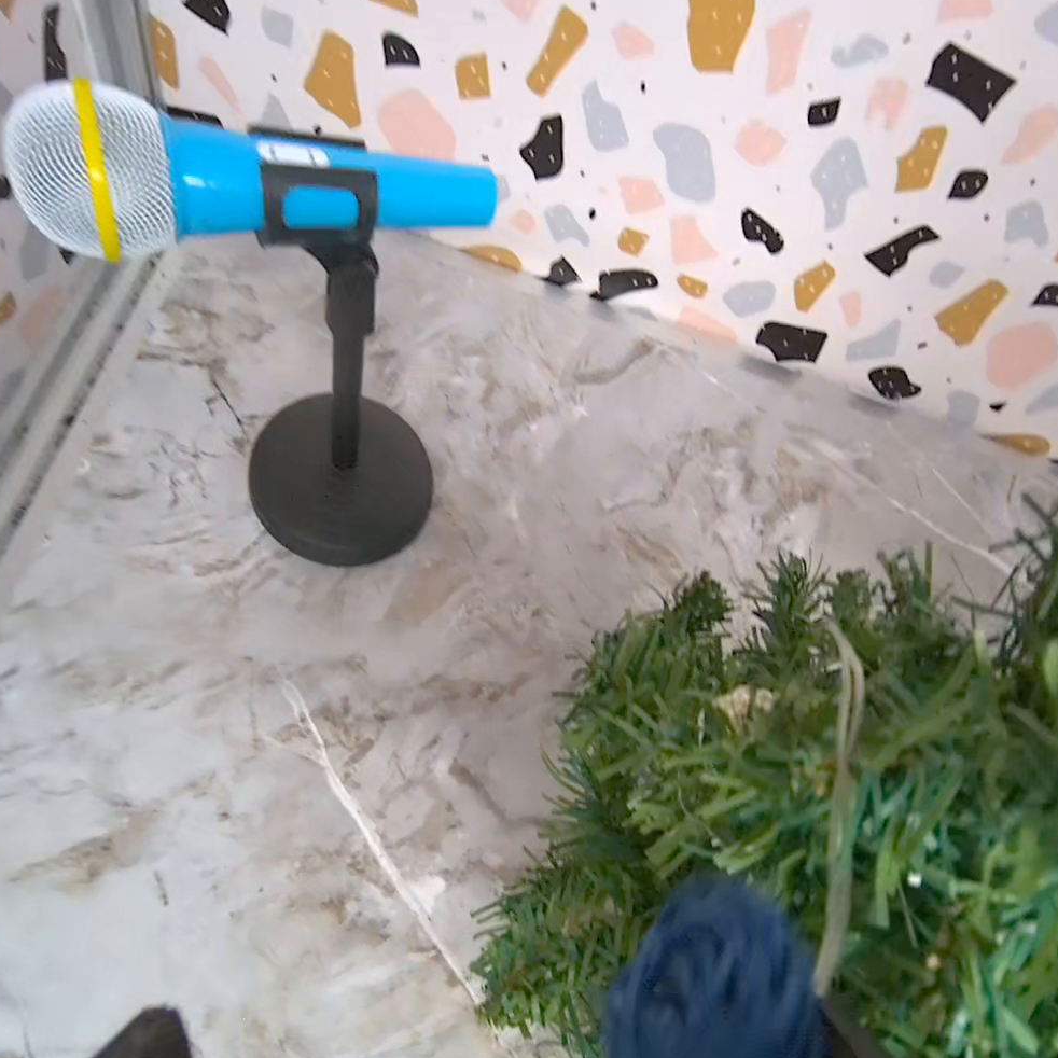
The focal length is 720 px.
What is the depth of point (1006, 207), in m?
0.49
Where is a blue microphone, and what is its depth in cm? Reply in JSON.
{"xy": [128, 180], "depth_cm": 24.7}
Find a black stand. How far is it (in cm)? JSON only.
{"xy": [336, 467], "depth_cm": 44.6}
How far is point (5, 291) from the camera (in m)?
0.48
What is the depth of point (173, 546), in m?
0.42
